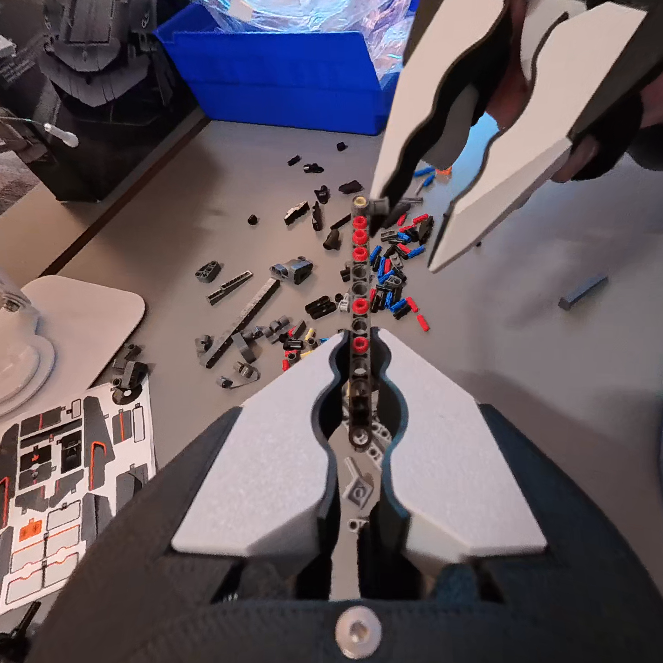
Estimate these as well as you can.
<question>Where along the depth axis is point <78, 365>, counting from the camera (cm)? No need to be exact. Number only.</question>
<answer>35</answer>
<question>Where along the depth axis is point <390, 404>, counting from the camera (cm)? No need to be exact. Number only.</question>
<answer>10</answer>
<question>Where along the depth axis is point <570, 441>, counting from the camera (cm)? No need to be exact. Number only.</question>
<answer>22</answer>
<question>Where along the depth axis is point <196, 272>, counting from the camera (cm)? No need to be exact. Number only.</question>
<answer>39</answer>
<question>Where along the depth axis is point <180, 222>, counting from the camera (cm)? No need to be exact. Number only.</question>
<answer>45</answer>
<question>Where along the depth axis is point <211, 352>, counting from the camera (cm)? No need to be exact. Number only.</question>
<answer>32</answer>
